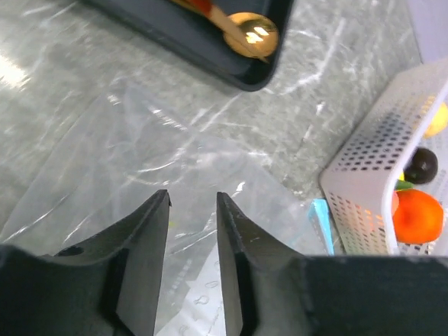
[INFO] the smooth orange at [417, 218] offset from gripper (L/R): 27.7 centimetres to the right
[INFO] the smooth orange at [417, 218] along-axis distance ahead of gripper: 10.7 centimetres
